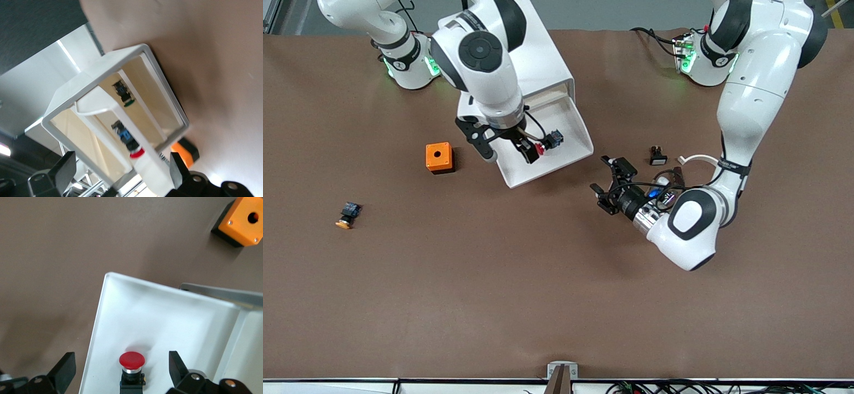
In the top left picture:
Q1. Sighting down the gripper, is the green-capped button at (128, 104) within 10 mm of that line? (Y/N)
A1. N.

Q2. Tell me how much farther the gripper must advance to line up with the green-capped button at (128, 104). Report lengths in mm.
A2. 313 mm.

